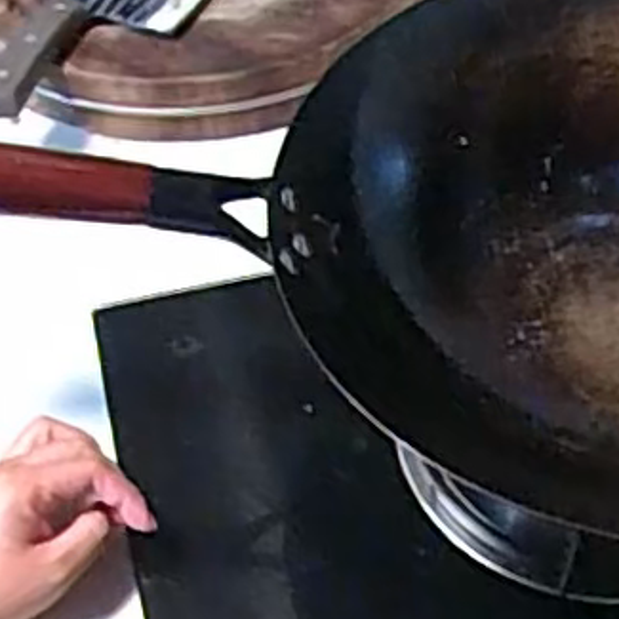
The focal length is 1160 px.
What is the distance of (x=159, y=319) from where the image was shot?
660 millimetres

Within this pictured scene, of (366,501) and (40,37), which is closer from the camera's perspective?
(366,501)

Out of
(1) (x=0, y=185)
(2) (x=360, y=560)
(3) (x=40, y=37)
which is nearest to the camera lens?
(1) (x=0, y=185)

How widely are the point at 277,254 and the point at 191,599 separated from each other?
0.582ft

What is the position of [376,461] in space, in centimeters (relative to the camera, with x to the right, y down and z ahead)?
(3.4, 7.8, 59.4)

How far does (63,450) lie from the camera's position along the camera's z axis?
54.6cm

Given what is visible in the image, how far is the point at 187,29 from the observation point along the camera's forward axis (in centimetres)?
78.8

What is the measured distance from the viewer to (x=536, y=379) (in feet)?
1.826

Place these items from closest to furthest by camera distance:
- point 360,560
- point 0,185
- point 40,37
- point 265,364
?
point 0,185 → point 360,560 → point 265,364 → point 40,37

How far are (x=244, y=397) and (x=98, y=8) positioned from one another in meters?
0.322

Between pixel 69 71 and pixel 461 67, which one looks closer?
pixel 461 67

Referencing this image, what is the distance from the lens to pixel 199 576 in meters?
0.565

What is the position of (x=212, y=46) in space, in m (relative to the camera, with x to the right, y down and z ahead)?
(-0.065, -0.176, 0.774)

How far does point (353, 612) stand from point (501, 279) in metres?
0.185

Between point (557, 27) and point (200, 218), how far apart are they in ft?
0.776

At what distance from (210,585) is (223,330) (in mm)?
151

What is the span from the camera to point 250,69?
74.8cm

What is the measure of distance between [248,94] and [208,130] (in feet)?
0.143

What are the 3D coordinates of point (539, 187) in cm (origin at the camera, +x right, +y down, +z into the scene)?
(12.3, -6.5, 61.6)

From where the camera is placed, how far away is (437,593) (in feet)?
1.796

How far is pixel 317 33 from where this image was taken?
2.545ft

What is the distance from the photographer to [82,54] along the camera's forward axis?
760mm

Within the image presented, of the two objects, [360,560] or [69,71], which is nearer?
[360,560]
